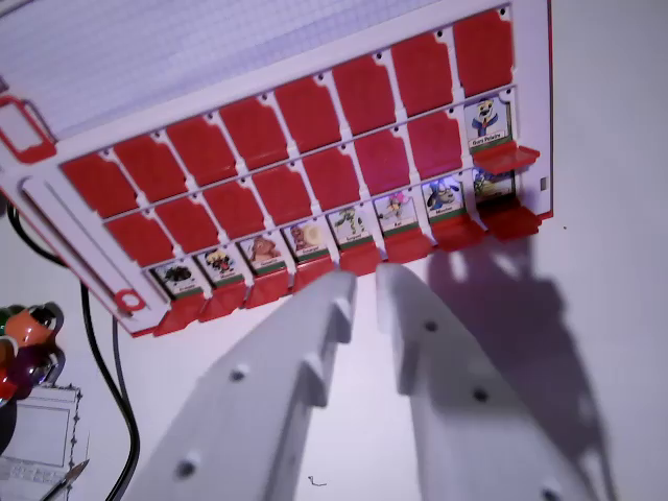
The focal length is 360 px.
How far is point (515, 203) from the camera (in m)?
0.23
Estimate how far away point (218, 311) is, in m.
0.23
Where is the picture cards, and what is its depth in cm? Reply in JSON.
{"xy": [353, 223], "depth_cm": 23.8}
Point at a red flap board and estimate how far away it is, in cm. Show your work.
Position in the image: (313, 115)
Edges: (296, 80), (322, 145)
Size in pixels = sqrt((322 - 296)^2 + (145 - 80)^2) = 70 px
Physical size ≈ 3.5 cm
Depth = focal length * physical size / size in pixels = 360 * 3.5 / 70 = 18.0 cm
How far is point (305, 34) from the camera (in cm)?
17.3
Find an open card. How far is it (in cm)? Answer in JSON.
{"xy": [488, 121], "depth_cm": 20.7}
